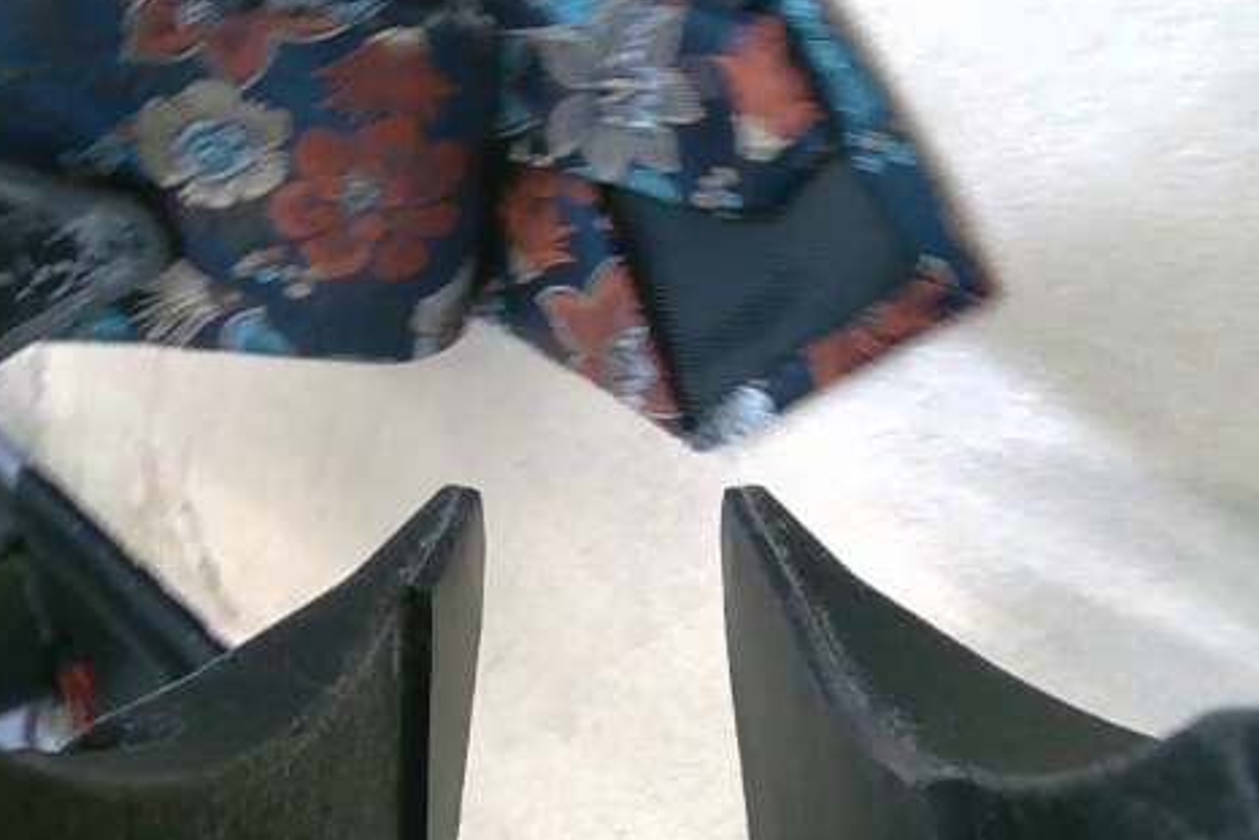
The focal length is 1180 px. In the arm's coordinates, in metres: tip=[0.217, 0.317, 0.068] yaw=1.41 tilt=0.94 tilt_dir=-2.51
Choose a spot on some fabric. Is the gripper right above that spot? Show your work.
Fabric: pixel (436, 125)
Where the gripper would land: (854, 409)
Offset right in the picture ≈ -0.061 m
Offset up in the picture ≈ 0.044 m
Picture right, in the arm's axes = (cos(yaw), sin(yaw)) = (cos(1.41), sin(1.41)) = (0.160, 0.987)
Picture up, in the arm's axes = (-sin(yaw), cos(yaw)) = (-0.987, 0.160)
Move = offset right · picture right + offset up · picture up = -0.061 · (0.160, 0.987) + 0.044 · (-0.987, 0.160) = (-0.053, -0.053) m
New position = tip + move = (0.217, 0.317) + (-0.053, -0.053) = (0.164, 0.264) m
Length of the move = √((-0.053)² + (-0.053)²) = 0.075 m
Lined up (within 0.02 m)? 0.075 ≥ 0.02, so no
